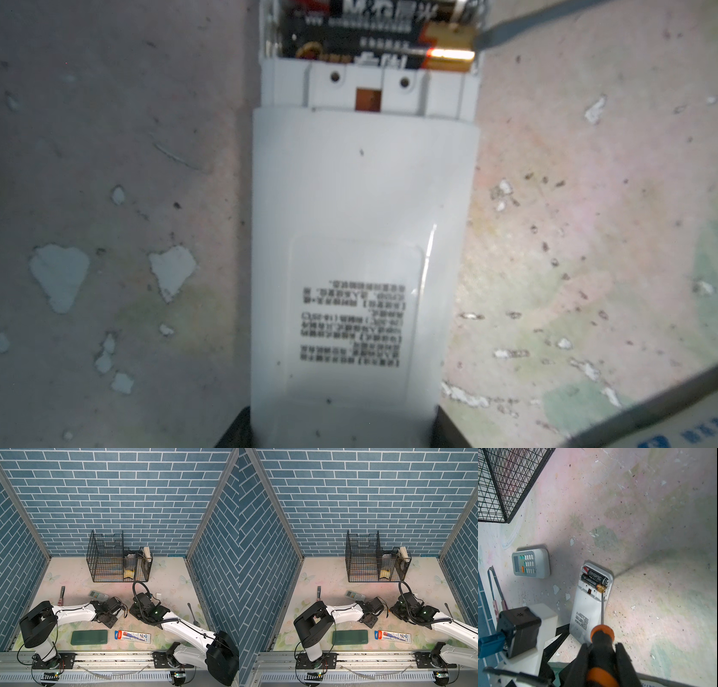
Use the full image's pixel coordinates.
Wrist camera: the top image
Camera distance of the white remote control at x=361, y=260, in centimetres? 7.2 centimetres
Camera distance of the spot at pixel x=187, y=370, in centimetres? 8.7 centimetres
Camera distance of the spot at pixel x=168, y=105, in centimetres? 8.0 centimetres
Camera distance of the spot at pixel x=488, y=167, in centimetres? 8.7 centimetres
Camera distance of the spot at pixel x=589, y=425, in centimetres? 9.7 centimetres
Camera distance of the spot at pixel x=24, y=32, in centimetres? 7.6 centimetres
